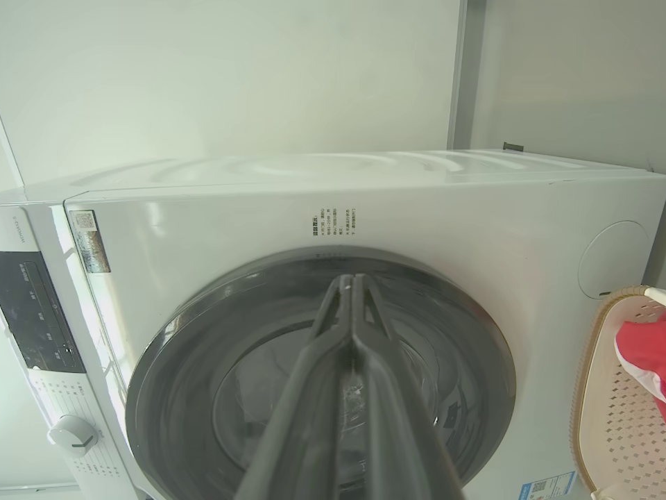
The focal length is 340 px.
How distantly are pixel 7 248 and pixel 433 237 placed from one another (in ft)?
1.607

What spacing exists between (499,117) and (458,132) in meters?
0.159

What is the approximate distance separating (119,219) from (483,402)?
50.7 cm

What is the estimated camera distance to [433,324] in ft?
1.337

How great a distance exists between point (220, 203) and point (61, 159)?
803mm

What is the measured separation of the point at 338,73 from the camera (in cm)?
90.3

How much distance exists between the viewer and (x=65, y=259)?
1.325ft

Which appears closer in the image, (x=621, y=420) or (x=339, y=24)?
(x=621, y=420)

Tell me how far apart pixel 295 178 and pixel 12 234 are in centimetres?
32.2

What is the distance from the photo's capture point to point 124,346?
43.3 cm

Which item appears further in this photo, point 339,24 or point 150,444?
point 339,24

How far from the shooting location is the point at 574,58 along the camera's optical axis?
590 mm

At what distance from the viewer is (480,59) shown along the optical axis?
94.6cm

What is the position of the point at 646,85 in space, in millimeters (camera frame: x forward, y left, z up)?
(448, -449, 239)

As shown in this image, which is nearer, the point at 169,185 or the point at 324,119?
the point at 169,185

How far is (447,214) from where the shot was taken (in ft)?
1.306

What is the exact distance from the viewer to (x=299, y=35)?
87.2 centimetres

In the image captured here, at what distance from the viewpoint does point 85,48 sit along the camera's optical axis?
2.798ft

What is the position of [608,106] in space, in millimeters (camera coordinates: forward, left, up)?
(519, -448, 236)

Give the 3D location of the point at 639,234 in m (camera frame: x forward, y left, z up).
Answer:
(0.416, -0.414, 0.023)

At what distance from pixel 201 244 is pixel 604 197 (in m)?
0.493
